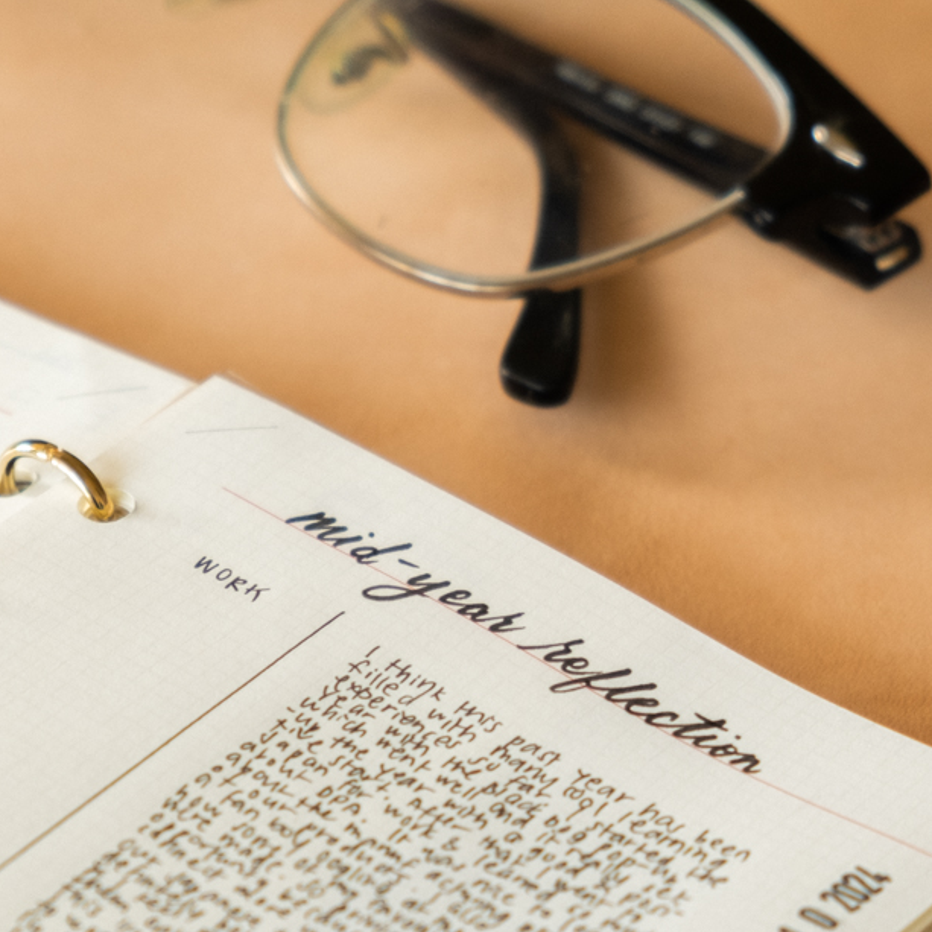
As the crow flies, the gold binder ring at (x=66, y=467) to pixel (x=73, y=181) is 0.053 meters.
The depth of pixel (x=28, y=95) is 0.256 meters.
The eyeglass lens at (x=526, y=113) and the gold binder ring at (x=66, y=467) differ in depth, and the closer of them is the gold binder ring.
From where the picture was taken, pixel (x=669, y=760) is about 0.187 meters away.
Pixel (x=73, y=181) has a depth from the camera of 0.247 meters.
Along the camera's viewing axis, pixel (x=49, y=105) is 0.255 meters out.
